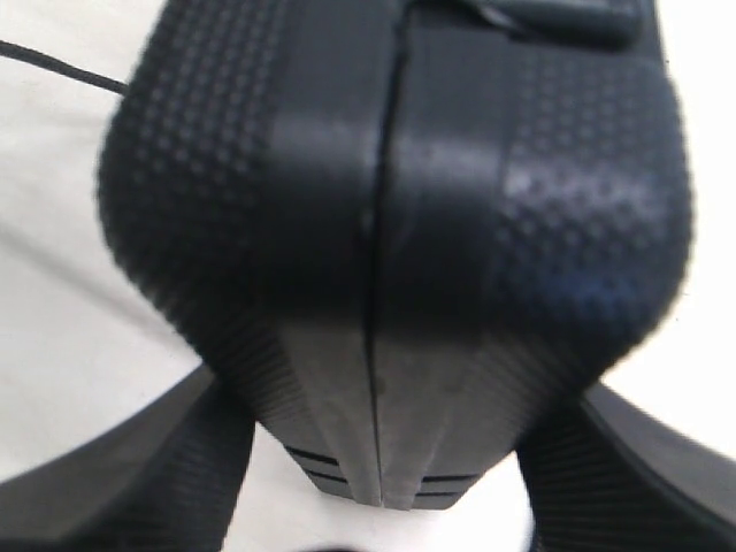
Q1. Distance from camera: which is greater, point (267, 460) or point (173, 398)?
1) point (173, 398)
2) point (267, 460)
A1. 2

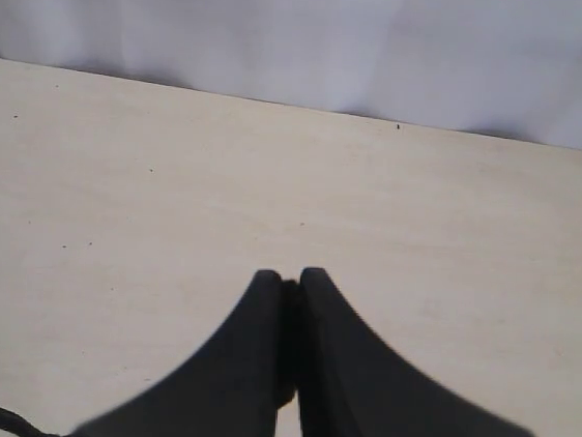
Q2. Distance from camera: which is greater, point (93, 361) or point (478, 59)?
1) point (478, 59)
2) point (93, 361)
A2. 1

